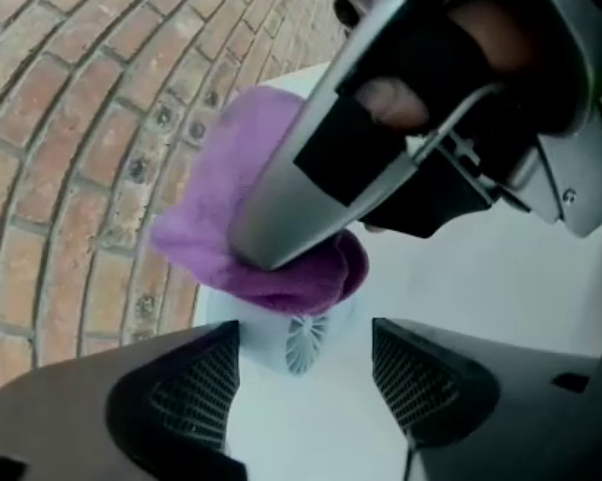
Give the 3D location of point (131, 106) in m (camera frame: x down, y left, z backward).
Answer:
(-0.184, 0.242, -0.236)

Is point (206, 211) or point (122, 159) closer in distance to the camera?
point (206, 211)

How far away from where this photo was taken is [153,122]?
270mm

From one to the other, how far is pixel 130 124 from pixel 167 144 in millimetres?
64

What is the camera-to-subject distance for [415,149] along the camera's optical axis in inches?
2.37

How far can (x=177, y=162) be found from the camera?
31.7 cm

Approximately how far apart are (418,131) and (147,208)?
344 mm

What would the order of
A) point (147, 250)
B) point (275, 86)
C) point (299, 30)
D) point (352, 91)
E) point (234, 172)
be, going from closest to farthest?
point (352, 91) → point (234, 172) → point (147, 250) → point (275, 86) → point (299, 30)

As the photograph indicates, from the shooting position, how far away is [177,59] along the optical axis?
0.903 ft

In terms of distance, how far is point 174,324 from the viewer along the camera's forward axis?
0.335 m

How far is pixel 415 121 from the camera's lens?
0.060 meters

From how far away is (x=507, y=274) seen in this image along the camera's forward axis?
0.643ft

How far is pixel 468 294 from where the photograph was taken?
0.213m

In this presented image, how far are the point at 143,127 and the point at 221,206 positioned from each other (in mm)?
281

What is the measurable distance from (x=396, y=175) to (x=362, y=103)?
2.4 cm

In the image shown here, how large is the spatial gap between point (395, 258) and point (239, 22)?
597 mm

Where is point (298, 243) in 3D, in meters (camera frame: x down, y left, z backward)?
(0.001, 0.001, -0.093)

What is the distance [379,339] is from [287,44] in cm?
79.5

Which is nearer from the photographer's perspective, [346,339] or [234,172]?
[234,172]

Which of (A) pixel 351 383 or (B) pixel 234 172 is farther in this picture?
(A) pixel 351 383

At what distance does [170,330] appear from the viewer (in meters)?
0.327

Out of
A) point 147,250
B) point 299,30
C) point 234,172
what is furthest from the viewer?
point 299,30

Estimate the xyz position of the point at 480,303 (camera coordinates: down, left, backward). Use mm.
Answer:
(74, -197, -204)
